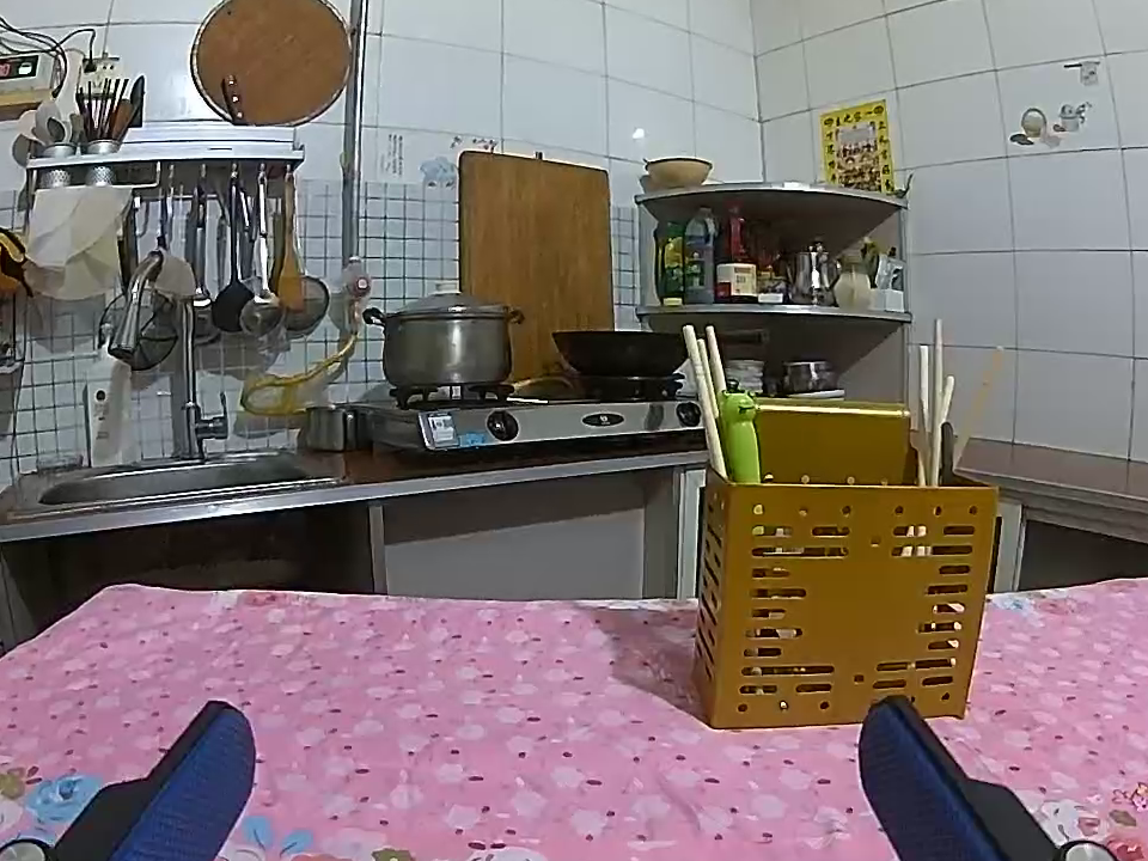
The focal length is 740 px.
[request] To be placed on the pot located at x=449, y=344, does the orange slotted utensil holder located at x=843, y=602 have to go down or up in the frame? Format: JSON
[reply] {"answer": "up"}
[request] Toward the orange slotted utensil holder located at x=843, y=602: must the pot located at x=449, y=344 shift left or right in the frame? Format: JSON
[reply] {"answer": "right"}
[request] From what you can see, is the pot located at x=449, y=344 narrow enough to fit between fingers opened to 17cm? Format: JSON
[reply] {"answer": false}
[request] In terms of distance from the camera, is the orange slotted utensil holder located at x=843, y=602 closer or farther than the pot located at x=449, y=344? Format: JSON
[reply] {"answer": "closer"}
